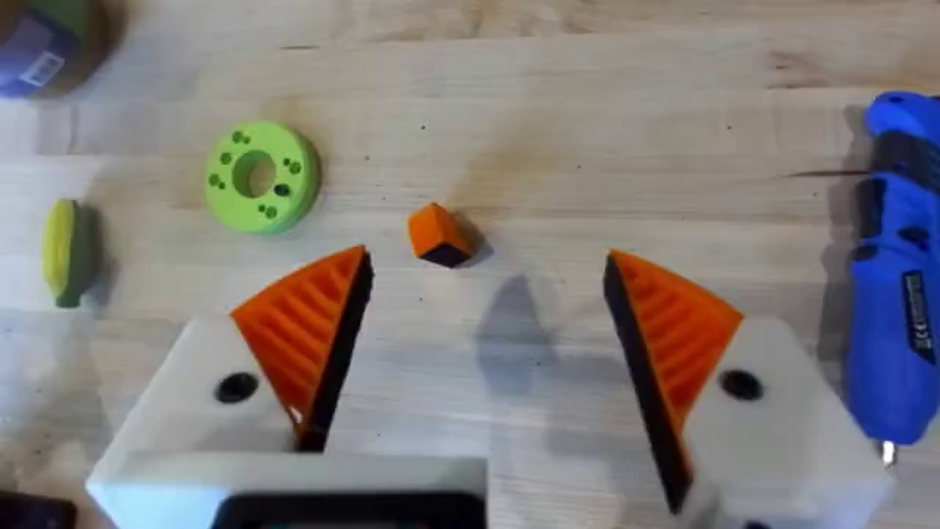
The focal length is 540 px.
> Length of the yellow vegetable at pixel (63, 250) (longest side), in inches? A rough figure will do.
3 inches
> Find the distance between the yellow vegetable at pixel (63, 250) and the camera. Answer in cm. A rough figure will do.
43 centimeters
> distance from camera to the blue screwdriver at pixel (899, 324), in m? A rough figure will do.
0.30 meters
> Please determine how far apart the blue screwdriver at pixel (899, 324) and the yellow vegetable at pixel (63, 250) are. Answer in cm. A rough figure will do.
58 centimeters
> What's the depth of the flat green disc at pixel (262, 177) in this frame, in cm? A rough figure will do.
43 centimeters
